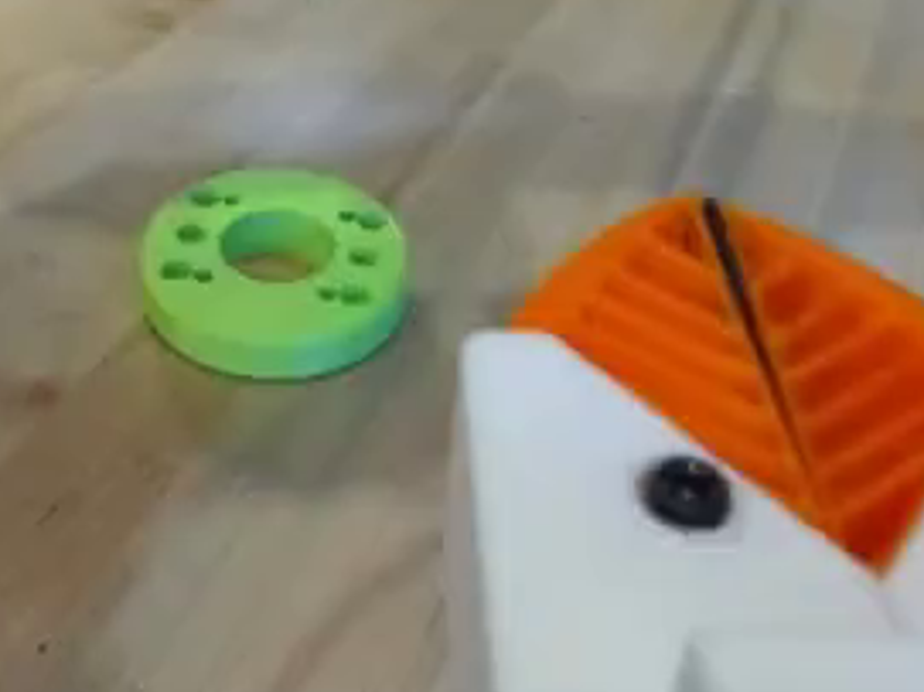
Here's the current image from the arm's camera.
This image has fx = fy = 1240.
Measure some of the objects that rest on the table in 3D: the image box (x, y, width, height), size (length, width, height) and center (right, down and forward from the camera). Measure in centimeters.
- green plastic ring: [140, 170, 266, 208]; [8.3, 8.1, 2.2]; [-6.1, -2.2, 40.6] cm

